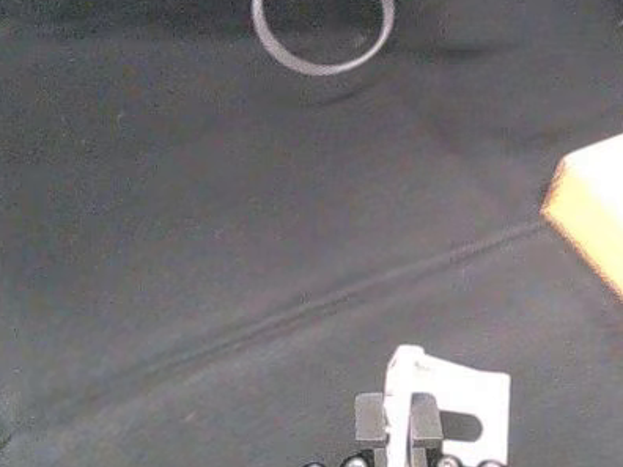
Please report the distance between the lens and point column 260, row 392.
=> Roughly 26 centimeters
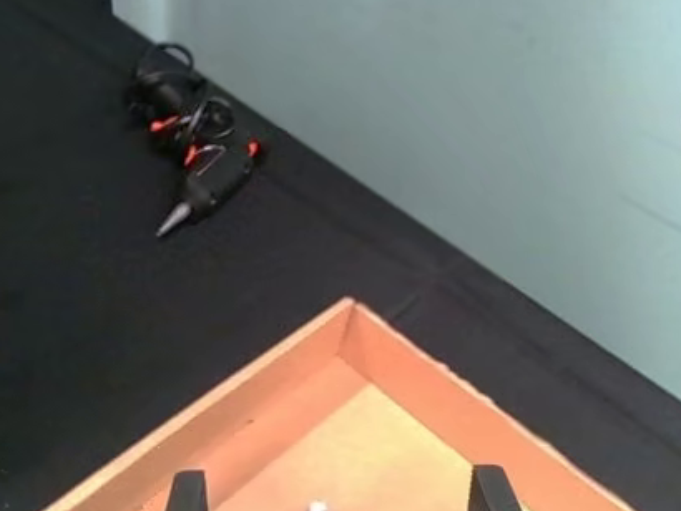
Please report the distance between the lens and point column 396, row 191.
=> Roughly 83 centimeters
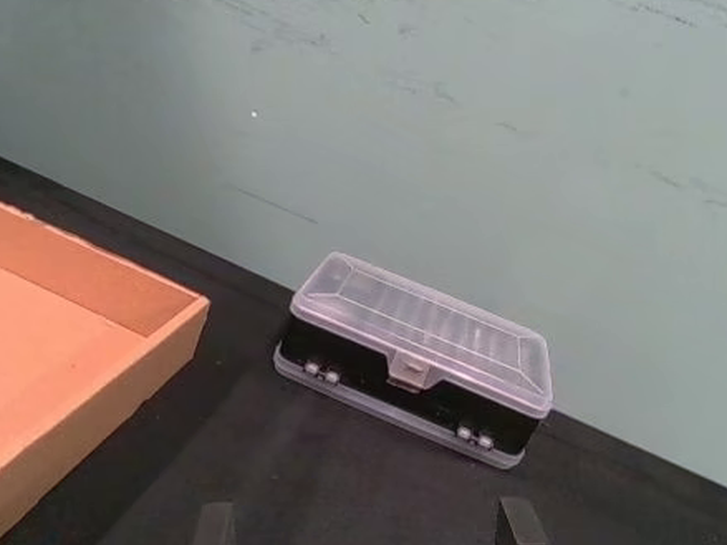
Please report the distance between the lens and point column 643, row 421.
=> Roughly 72 centimeters
